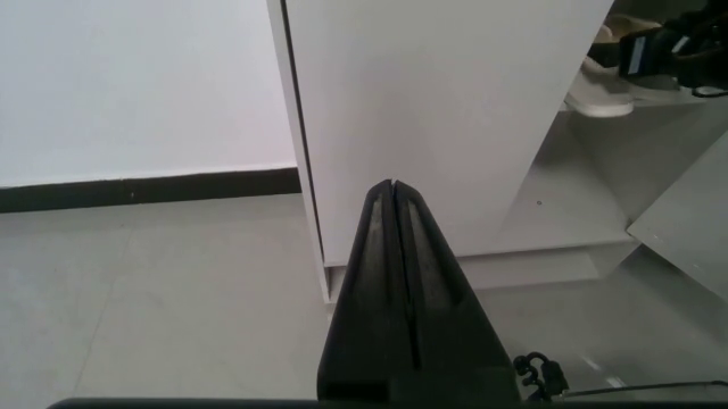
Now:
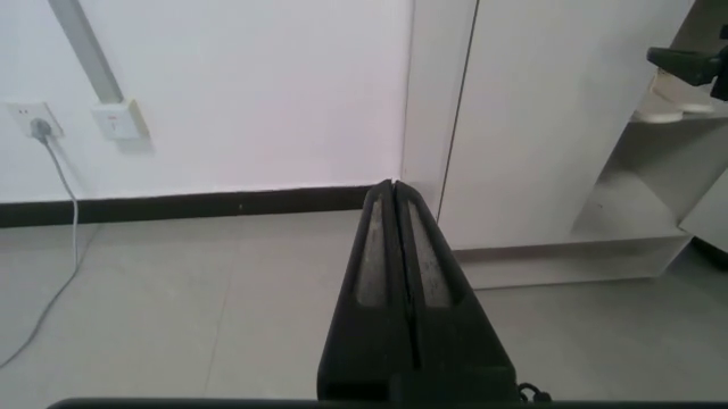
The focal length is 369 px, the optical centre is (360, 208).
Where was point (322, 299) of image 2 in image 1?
[211, 307]
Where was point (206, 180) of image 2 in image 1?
[81, 166]
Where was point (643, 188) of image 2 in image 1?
[596, 179]
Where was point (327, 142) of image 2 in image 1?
[214, 122]
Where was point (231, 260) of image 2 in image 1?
[117, 259]
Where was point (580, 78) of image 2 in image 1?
[463, 62]
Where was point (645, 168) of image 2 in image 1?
[601, 155]
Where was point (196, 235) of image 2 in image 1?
[82, 228]
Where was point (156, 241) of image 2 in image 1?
[35, 235]
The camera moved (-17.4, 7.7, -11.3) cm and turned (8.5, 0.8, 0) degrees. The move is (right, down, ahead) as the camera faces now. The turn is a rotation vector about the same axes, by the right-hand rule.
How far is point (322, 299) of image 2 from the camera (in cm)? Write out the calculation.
Same point in image 1: (211, 307)
Lens distortion: small
Without the rotation = (211, 307) rotated by (-8.5, -0.8, 0) degrees = (197, 369)
Shift in x = 197 − 322 = -125 px
Pixels from centre = 197 − 360 = -163 px
Depth = (focal length × move right − pixels from centre × move ahead) ÷ shift = (369 × (-17.4) − (-163) × (-11.3)) ÷ (-125) = (-6420.6 − 1841.9) ÷ (-125) = -8262.5 ÷ (-125) = 66.1 cm
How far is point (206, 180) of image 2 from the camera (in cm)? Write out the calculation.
Same point in image 1: (81, 166)
Lens distortion: small
Without the rotation = (81, 166) rotated by (-8.5, -0.8, 0) degrees = (74, 221)
Shift in x = 74 − 206 = -132 px
Pixels from centre = 74 − 360 = -286 px
Depth = (focal length × move right − pixels from centre × move ahead) ÷ shift = (369 × (-17.4) − (-286) × (-11.3)) ÷ (-132) = (-6420.6 − 3231.8) ÷ (-132) = -9652.4 ÷ (-132) = 73.1 cm
